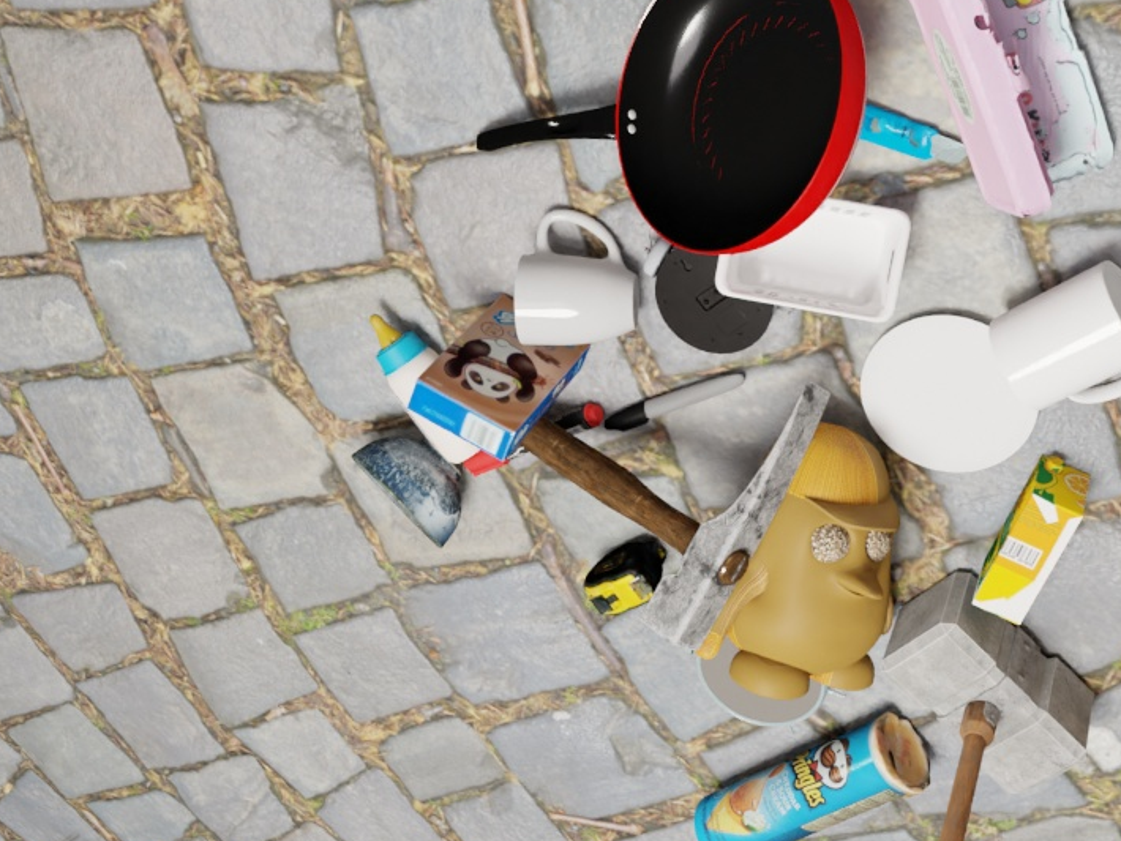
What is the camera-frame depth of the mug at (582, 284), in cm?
113.9
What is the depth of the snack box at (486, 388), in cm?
114.7
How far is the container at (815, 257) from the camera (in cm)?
104.4
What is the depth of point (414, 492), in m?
1.253
